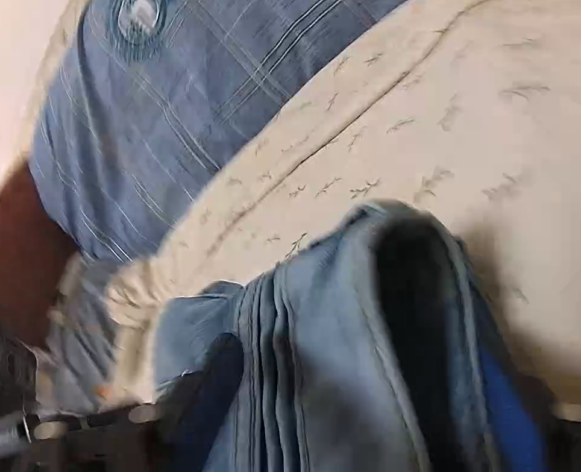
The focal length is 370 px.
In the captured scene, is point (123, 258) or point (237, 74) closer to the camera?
point (237, 74)

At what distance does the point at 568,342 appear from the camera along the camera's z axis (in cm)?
9.2

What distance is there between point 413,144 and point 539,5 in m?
0.142

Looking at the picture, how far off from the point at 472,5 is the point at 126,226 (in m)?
0.645

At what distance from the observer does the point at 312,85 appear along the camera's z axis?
41.5 cm

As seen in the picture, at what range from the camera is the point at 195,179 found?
560 mm

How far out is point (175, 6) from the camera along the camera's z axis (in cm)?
44.2

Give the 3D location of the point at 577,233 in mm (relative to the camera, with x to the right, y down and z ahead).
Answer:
(101, -1, 104)

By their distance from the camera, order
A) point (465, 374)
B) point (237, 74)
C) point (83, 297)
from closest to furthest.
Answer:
point (465, 374) → point (237, 74) → point (83, 297)

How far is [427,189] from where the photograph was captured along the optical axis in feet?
0.607

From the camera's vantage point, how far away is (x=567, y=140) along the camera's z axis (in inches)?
4.80

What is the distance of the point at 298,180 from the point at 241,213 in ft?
0.370

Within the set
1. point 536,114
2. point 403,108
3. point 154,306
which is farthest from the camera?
point 154,306

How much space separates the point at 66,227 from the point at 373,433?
0.846 meters

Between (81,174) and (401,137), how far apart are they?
0.633m

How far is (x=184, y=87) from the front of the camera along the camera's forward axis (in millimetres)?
497

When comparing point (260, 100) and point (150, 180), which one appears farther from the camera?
point (150, 180)

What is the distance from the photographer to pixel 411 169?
206mm

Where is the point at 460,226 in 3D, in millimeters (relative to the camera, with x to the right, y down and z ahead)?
(75, -4, 153)

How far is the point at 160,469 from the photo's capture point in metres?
0.067

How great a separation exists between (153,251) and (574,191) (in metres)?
0.658

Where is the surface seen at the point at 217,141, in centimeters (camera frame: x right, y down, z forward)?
(-10.8, -13.3, 51.9)
